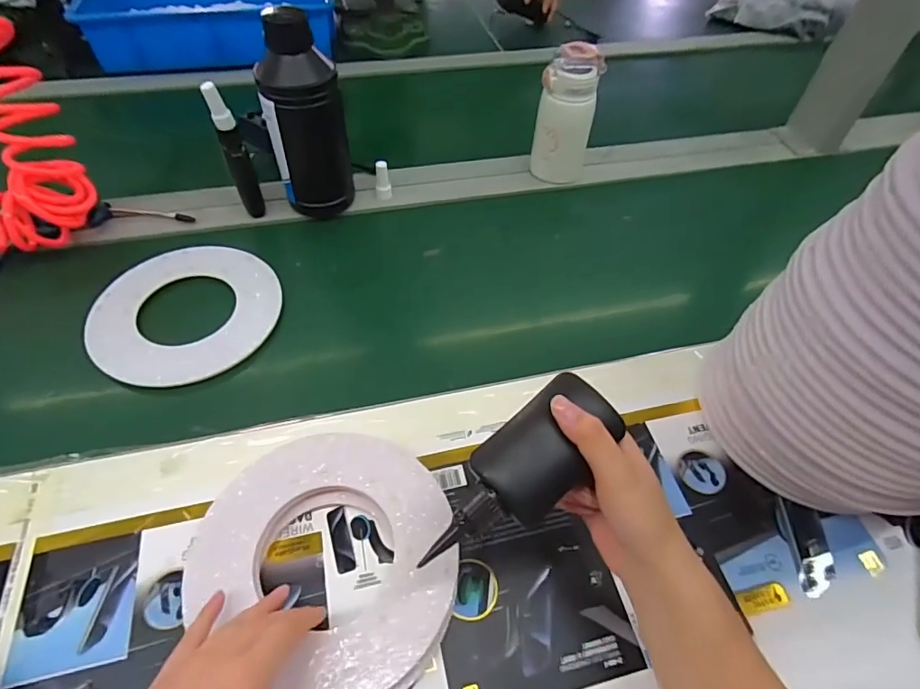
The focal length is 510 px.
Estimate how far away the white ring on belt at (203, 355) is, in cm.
55.2
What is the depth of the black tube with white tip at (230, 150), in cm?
60.4
